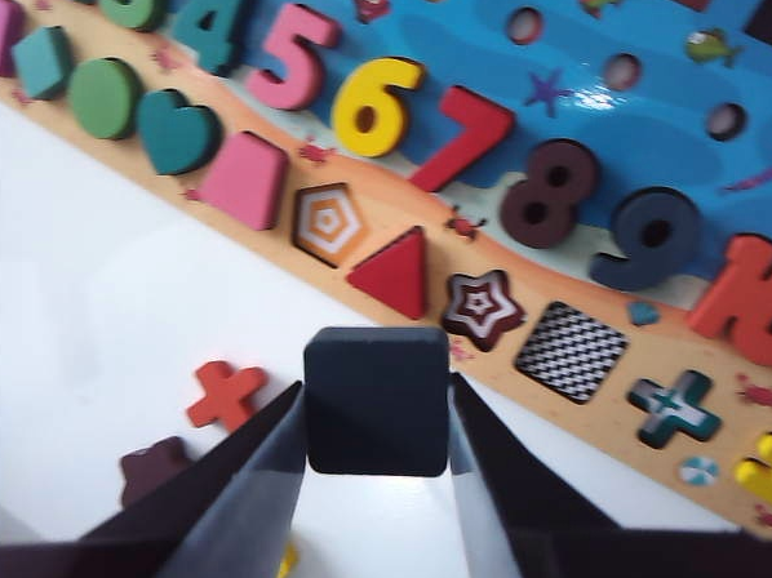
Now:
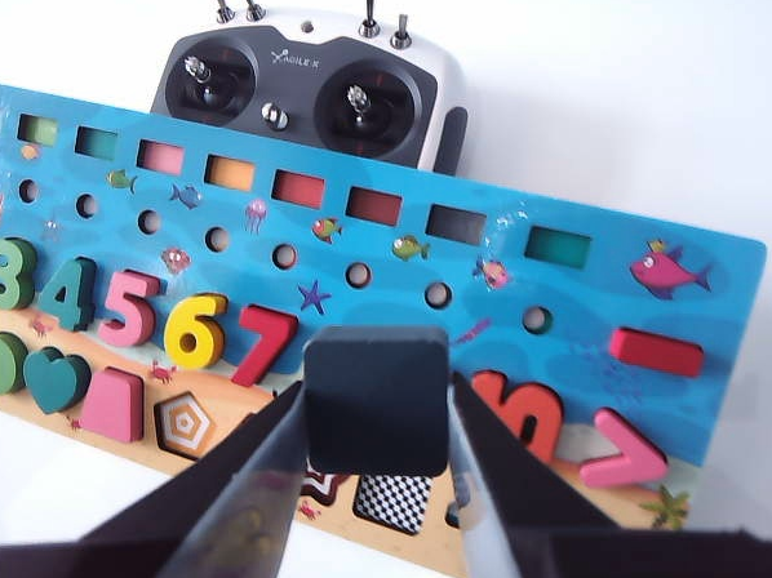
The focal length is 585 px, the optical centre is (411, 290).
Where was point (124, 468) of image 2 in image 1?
[242, 260]
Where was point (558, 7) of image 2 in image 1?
out of view
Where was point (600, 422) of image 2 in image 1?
out of view
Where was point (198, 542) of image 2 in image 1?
on the gripper
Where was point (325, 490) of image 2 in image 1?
[484, 334]
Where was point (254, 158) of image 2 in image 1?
out of view
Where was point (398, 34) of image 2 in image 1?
out of view
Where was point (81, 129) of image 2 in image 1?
out of view
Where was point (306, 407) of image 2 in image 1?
on the gripper
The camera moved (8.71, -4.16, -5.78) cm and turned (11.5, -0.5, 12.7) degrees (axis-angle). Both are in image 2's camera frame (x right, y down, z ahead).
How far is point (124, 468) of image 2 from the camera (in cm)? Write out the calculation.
Match in image 1: (242, 260)
Lens distortion: small
Corrected for the turn = (242, 260) rotated by (-11.5, 0.5, -12.7) degrees = (255, 415)
Shift in x = 255 - 124 = 131 px
Pixels from centre = 255 - 411 = -156 px
Depth = (focal length * move right - pixels from centre * move ahead) / shift = (585 * 8.71 - (-156) * (-5.78)) / 131 = (5095.35 - 901.68) / 131 = 4193.67 / 131 = 32.0 cm
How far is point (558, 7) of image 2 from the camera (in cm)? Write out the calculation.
Match in image 1: out of view, so can't triangulate
Depth by eye: about 35.1 cm
